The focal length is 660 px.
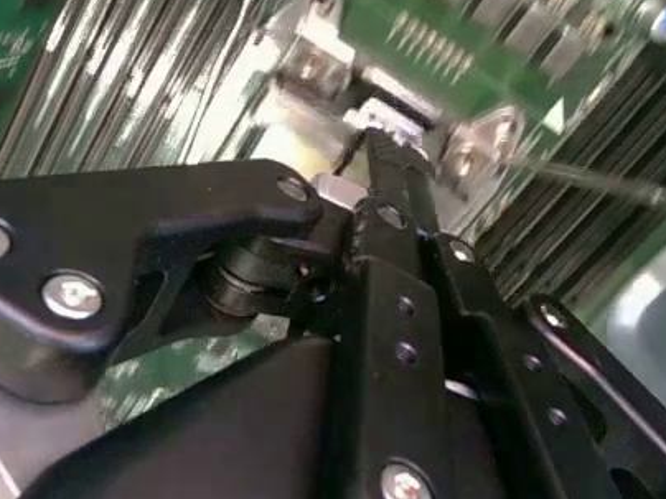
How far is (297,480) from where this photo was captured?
6.7cm

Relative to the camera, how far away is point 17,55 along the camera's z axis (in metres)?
0.140

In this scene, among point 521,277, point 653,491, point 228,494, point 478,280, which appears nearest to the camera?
point 228,494

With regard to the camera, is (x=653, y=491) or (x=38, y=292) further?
(x=653, y=491)

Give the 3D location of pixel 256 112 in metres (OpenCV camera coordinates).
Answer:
(-0.019, -0.034, 0.161)

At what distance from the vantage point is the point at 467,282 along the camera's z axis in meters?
0.118

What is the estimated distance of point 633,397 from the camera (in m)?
0.107

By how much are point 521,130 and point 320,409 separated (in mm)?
114

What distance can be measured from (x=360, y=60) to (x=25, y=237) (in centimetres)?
10.1

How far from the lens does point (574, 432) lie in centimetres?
8.4

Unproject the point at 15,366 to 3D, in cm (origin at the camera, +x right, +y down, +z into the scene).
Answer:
(-3.1, 1.1, 6.5)

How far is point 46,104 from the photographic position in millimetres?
159

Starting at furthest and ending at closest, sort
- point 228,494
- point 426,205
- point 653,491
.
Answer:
point 426,205 → point 653,491 → point 228,494

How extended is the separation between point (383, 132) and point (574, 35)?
5.0cm

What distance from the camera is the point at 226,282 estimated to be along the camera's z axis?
0.352ft

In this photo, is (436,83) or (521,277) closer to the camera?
(436,83)

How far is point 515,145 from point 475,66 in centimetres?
2.4

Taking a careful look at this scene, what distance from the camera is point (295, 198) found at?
0.113m

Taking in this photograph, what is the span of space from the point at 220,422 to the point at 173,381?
15.0cm

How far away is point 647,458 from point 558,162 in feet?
0.294

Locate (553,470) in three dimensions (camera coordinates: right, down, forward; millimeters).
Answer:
(25, 25, 75)

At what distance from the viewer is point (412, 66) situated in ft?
0.514

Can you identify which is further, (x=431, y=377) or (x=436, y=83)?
(x=436, y=83)
